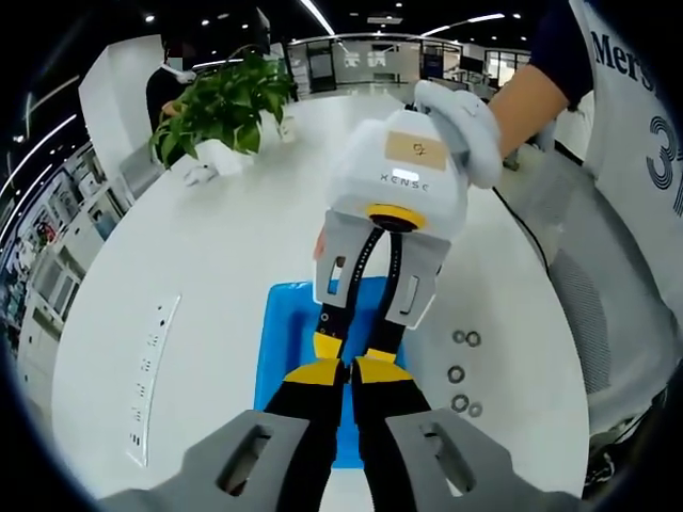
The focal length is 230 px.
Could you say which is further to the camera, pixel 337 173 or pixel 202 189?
pixel 202 189

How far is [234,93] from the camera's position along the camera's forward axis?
1.103 ft

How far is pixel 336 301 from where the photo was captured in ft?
0.50

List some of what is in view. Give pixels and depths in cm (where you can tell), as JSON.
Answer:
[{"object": "washers", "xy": [459, 373], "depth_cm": 18.7}, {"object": "potted plant", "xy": [219, 108], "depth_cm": 35.4}, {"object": "power strip", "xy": [151, 373]}, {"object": "container", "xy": [283, 341], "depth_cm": 21.6}]

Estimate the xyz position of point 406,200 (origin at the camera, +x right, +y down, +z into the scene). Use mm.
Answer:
(24, -23, 85)

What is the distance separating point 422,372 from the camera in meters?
0.20

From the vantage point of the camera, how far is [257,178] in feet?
1.66

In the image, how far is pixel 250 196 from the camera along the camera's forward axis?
1.468 feet

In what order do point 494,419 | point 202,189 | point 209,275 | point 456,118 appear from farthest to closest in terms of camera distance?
1. point 202,189
2. point 209,275
3. point 494,419
4. point 456,118

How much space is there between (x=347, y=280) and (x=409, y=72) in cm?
677.1

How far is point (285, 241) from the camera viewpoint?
0.34 metres

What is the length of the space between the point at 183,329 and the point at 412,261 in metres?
0.31

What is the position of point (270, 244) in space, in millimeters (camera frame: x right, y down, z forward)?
(-116, -19, 339)

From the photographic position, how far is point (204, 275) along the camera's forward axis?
30.8 cm

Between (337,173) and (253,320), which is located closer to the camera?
(337,173)

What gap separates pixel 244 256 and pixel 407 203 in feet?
0.99

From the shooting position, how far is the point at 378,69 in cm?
449.1

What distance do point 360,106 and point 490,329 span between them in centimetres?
121.4
